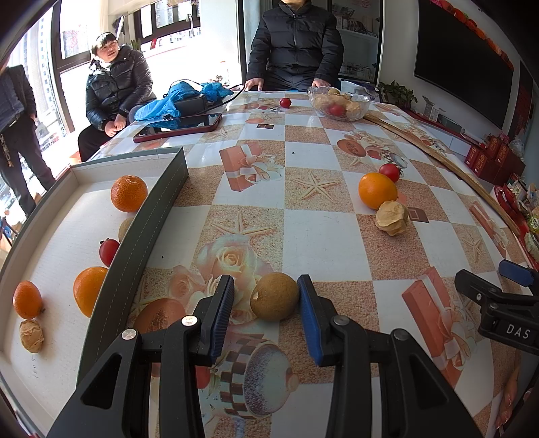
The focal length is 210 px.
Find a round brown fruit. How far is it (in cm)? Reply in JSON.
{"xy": [275, 296], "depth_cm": 10.4}
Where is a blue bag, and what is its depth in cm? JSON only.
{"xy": [163, 107], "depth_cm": 34.5}
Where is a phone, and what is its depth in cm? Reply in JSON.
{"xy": [179, 128], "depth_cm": 29.8}
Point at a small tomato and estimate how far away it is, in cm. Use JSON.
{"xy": [108, 251], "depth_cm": 12.0}
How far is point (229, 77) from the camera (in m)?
1.039
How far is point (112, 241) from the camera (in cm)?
12.5
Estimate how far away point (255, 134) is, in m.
0.272
